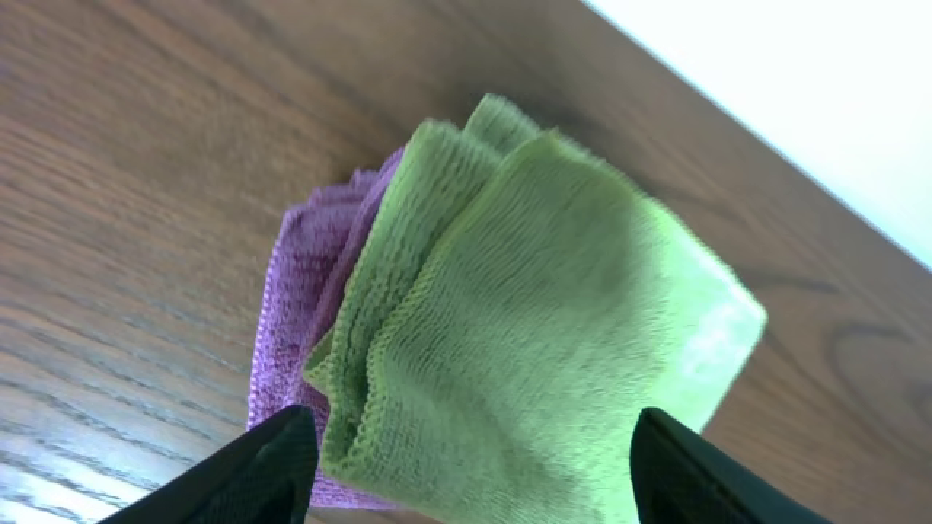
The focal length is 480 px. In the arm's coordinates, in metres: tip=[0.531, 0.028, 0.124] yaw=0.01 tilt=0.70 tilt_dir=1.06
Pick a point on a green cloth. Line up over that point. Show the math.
Green cloth: pixel (545, 313)
Spot straight below the gripper: (413, 402)
Error right in the picture ≈ 0.045 m
Error up in the picture ≈ 0.026 m
Picture right, in the arm's axes = (cos(yaw), sin(yaw)) = (cos(0.01), sin(0.01)) = (1.000, 0.010)
Picture up, in the arm's axes = (-sin(yaw), cos(yaw)) = (-0.010, 1.000)
Move = error right · picture right + error up · picture up = 0.045 · (1.000, 0.010) + 0.026 · (-0.010, 1.000) = (0.045, 0.026) m
Target = tip + move = (0.531, 0.028) + (0.045, 0.026) = (0.576, 0.054) m
Distance to move = √(0.045² + 0.026²) = 0.052 m
Lined up already (within 0.02 m)? 0.052 ≥ 0.02, so no
